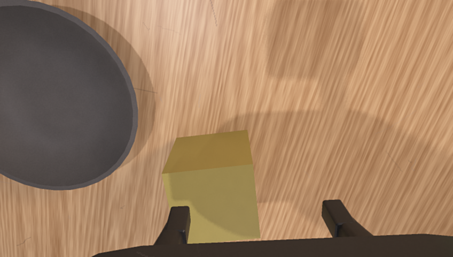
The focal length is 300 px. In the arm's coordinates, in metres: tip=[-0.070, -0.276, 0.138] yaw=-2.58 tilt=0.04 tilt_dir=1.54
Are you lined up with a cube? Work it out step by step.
Cube: pixel (214, 186)
Where the gripper would land: (243, 124)
Error right in the image: about -0.019 m
Error up in the image: about -0.017 m
Image right, in the arm's axes = (cos(yaw), sin(yaw)) = (cos(-2.58), sin(-2.58)) = (-0.846, -0.533)
Image up, in the arm's axes = (-sin(yaw), cos(yaw)) = (0.533, -0.846)
Move = error right * image right + error up * image up = -0.019 * (-0.846, -0.533) + (-0.017) * (0.533, -0.846) = (0.007, 0.025) m
Target = tip + move = (-0.070, -0.276) + (0.007, 0.025) = (-0.063, -0.251) m
Distance to move = sqrt(0.007^2 + 0.025^2) = 0.026 m
Lined up (within 0.02 m)? 0.026 >= 0.02, so no
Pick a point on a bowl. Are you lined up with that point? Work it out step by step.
Bowl: pixel (60, 99)
Where the gripper would land: (243, 124)
Error right in the image: about -0.117 m
Error up in the image: about 0.023 m
Image right, in the arm's axes = (cos(yaw), sin(yaw)) = (cos(-2.58), sin(-2.58)) = (-0.846, -0.533)
Image up, in the arm's axes = (-sin(yaw), cos(yaw)) = (0.533, -0.846)
Move = error right * image right + error up * image up = -0.117 * (-0.846, -0.533) + 0.023 * (0.533, -0.846) = (0.111, 0.043) m
Target = tip + move = (-0.070, -0.276) + (0.111, 0.043) = (0.041, -0.233) m
Distance to move = sqrt(0.111^2 + 0.043^2) = 0.119 m
Lined up (within 0.02 m)? 0.119 >= 0.02, so no
